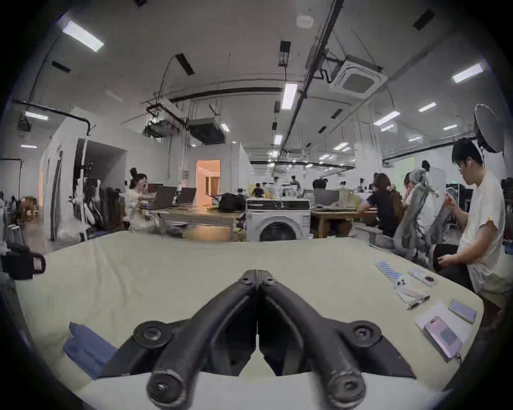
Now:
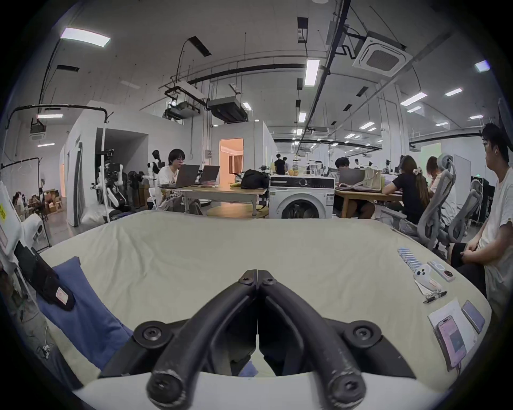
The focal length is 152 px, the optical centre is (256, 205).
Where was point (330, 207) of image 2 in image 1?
[306, 228]
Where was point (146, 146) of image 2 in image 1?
[124, 163]
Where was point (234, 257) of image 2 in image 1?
[216, 282]
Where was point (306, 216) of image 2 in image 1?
[283, 237]
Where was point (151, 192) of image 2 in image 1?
[127, 212]
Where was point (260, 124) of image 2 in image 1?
[237, 146]
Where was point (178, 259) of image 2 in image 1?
[159, 284]
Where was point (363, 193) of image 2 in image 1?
[339, 212]
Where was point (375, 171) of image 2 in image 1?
[349, 190]
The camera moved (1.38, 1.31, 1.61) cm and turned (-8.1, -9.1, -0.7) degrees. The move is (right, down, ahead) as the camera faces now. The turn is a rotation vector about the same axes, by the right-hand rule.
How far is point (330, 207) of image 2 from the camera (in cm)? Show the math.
In image 1: (306, 228)
Lens distortion: too large to triangulate
Depth ≈ 125.6 cm
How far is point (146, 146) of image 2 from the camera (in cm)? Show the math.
In image 1: (124, 163)
Lens distortion: too large to triangulate
Depth ≈ 385.8 cm
